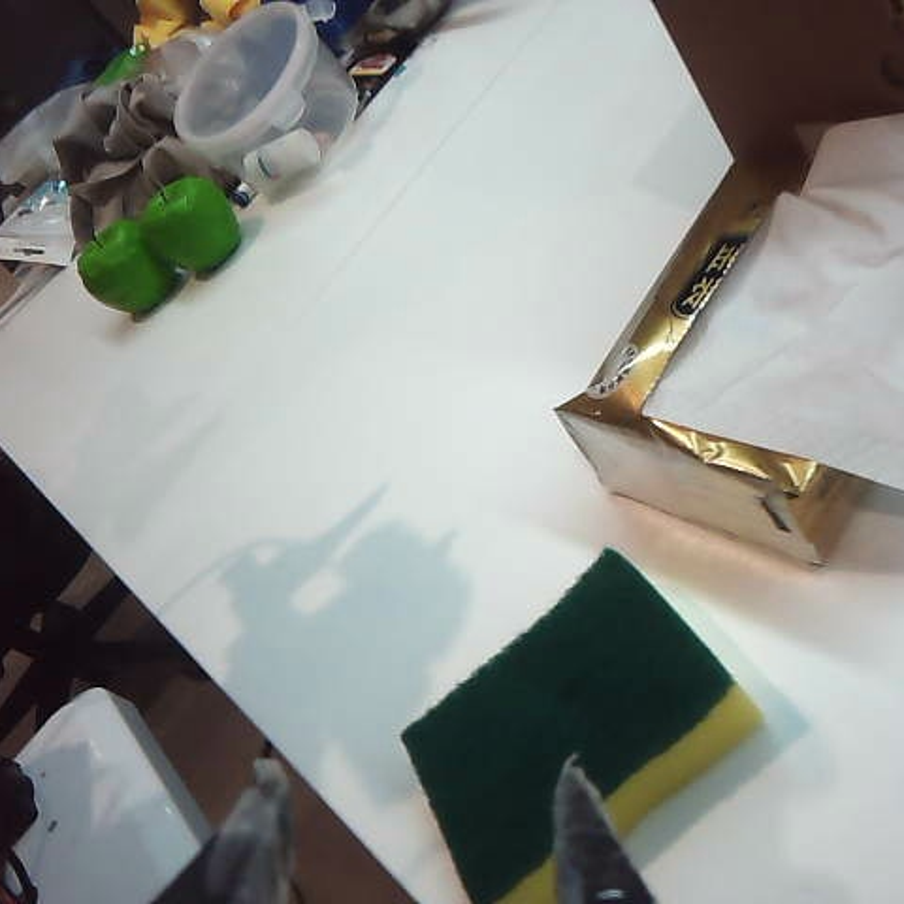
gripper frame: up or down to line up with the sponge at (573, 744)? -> Down
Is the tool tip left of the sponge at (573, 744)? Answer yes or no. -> Yes
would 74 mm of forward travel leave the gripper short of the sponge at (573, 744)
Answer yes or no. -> Yes
